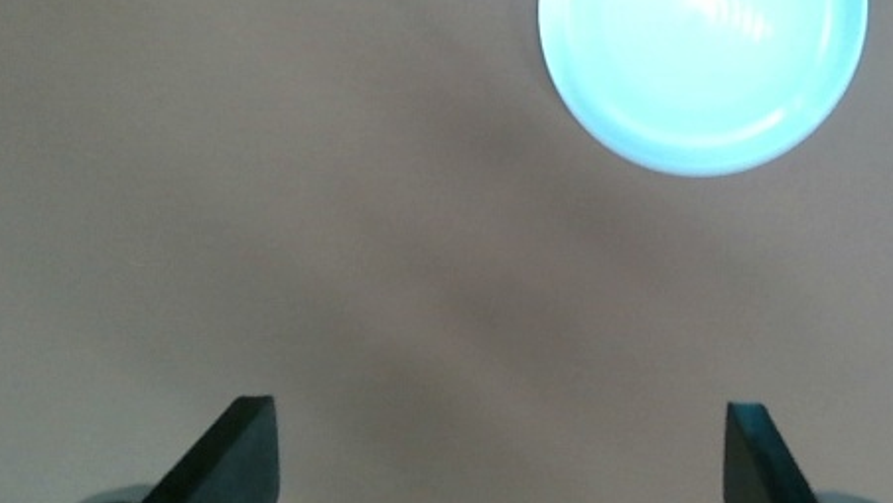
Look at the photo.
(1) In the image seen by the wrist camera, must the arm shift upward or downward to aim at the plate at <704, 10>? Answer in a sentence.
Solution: In image space, the end effector points at the plate at <704, 10> after moving up.
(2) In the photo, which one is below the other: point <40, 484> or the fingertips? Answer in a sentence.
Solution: In the photo, point <40, 484> is below the fingertips.
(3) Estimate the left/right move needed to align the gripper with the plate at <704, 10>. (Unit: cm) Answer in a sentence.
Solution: With respect to the gripper tips, the lateral displacement of the plate at <704, 10> is 10.0 cm right.
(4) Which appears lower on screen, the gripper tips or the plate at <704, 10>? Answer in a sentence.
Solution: In the image, the gripper tips appear lower than the plate at <704, 10>.
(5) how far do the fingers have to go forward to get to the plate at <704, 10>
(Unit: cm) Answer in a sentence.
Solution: Only counting the approach direction, the plate at <704, 10> is forward of the fingertip plane by 30.1 cm.
